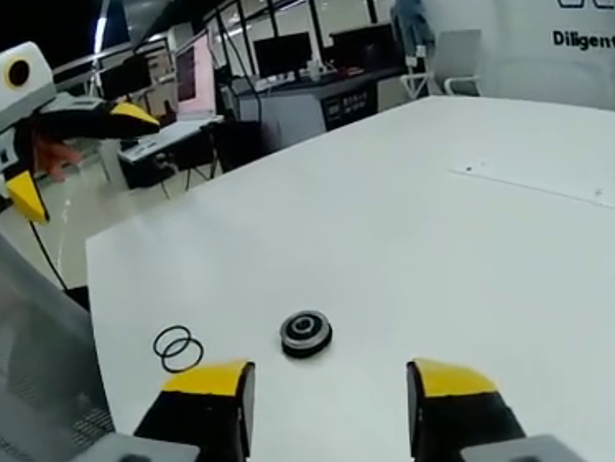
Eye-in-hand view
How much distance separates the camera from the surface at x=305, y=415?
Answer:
22.8 cm
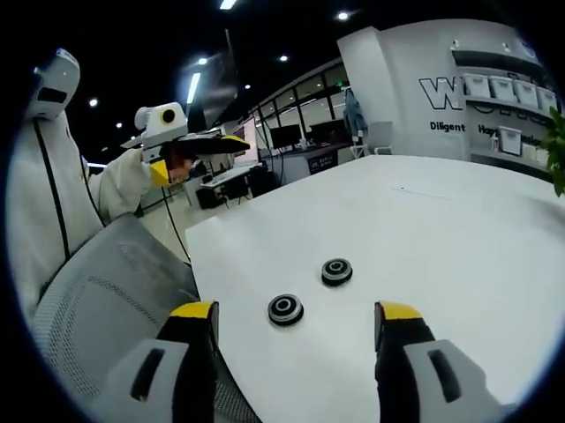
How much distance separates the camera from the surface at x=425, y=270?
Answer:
21.0 cm
